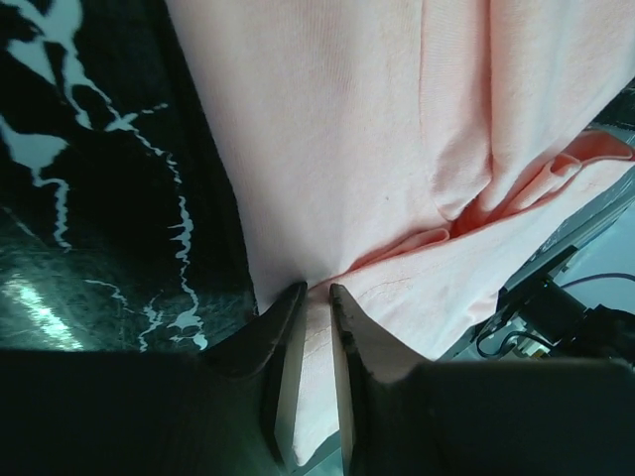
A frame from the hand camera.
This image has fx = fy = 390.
The lateral move that lines the hand up with the pink cloth @ (393, 134) is 24 mm right.
Measured along the approach axis, the fingertips are short of the pink cloth @ (393, 134) by 15 mm.
